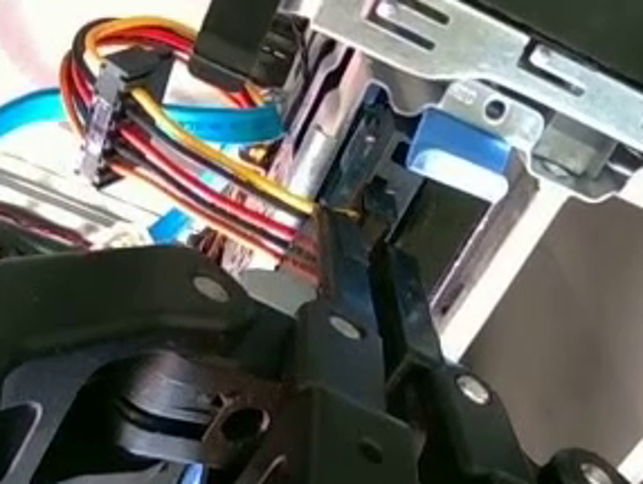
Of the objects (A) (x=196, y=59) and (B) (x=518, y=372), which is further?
(B) (x=518, y=372)

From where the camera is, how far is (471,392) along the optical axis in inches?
4.75

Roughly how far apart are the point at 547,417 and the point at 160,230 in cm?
12.4

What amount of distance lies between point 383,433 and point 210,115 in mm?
108

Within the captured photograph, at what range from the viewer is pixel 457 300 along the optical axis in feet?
0.552

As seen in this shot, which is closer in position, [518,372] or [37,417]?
[37,417]

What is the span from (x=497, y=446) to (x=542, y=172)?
0.059m

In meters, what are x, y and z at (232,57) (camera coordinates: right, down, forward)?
(-0.013, -0.026, 0.129)

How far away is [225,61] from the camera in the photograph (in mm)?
130

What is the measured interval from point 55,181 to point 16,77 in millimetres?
37

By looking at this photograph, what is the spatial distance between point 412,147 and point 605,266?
12.1 centimetres

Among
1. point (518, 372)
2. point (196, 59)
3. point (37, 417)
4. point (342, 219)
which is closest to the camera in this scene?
point (37, 417)

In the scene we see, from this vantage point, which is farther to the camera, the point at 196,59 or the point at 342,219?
the point at 342,219

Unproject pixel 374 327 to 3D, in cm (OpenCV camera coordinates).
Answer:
(0.7, 1.2, 12.2)

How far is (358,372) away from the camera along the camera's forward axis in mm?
109

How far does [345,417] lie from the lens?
9.4cm

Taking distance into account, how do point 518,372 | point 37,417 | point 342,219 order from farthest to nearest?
1. point 518,372
2. point 342,219
3. point 37,417

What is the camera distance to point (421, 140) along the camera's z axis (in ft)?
0.478

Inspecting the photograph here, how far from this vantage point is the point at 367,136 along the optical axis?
0.532 feet

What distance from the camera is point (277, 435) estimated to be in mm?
98

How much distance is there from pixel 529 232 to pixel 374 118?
0.113 ft

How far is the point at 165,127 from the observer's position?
153mm

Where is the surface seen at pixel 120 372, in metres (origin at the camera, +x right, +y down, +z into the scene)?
(-0.024, 0.015, 0.103)
